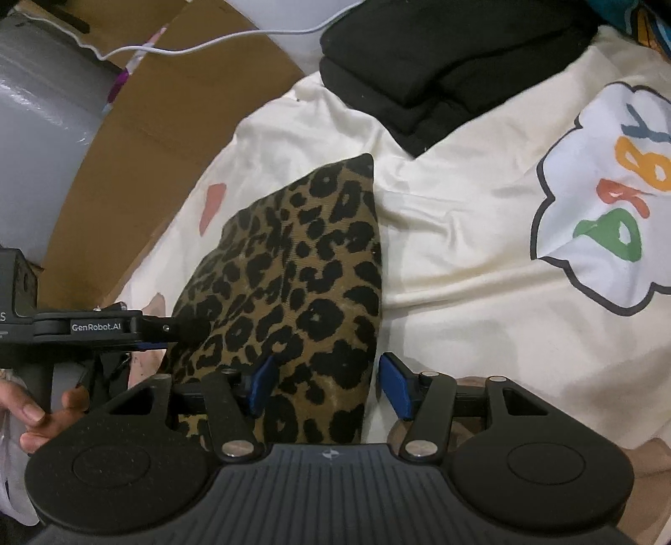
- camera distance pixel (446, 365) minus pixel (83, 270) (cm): -47.4
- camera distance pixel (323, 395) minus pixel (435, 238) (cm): -2.9
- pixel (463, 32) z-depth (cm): 17.7
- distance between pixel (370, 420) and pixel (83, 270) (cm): 81.0
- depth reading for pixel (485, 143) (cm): 18.3
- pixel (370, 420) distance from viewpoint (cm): 16.2
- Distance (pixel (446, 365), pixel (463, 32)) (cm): 25.1
